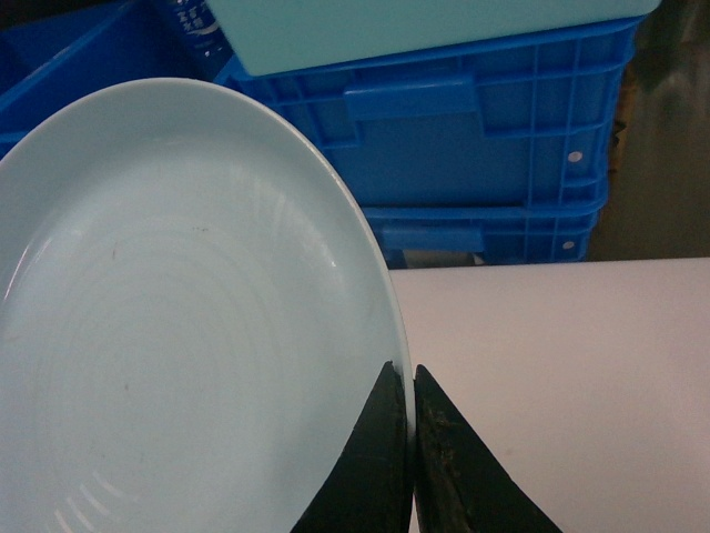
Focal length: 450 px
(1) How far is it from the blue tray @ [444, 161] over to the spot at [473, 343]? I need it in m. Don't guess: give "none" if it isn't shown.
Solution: 0.167 metres
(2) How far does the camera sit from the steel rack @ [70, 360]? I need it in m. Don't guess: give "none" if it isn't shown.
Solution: none
